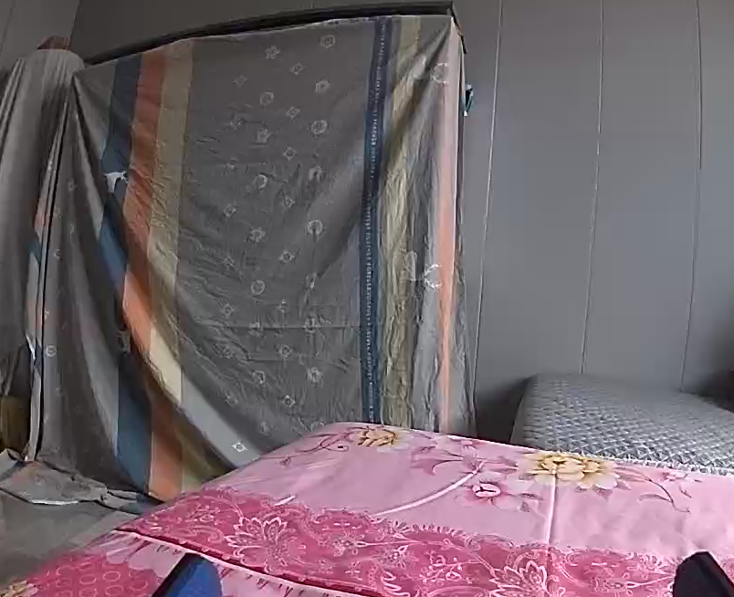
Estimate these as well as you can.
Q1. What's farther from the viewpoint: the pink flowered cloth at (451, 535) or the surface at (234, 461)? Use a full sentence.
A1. Of the pink flowered cloth at (451, 535) and the surface at (234, 461), the one with the larger depth is the surface at (234, 461).

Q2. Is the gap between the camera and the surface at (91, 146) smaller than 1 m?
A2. Nope

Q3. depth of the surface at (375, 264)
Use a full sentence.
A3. The camera's distance to the surface at (375, 264) comes out to 1.63 m.

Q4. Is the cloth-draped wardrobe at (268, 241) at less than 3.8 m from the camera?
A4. Yep

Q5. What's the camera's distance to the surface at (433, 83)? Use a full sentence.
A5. The camera is separated from the surface at (433, 83) by 1.58 m.

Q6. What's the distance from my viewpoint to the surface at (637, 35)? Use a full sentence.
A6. Seen from the camera, the surface at (637, 35) lies at a depth of 1.88 m.

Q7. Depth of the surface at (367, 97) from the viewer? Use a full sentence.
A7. The depth of the surface at (367, 97) is 1.63 m.

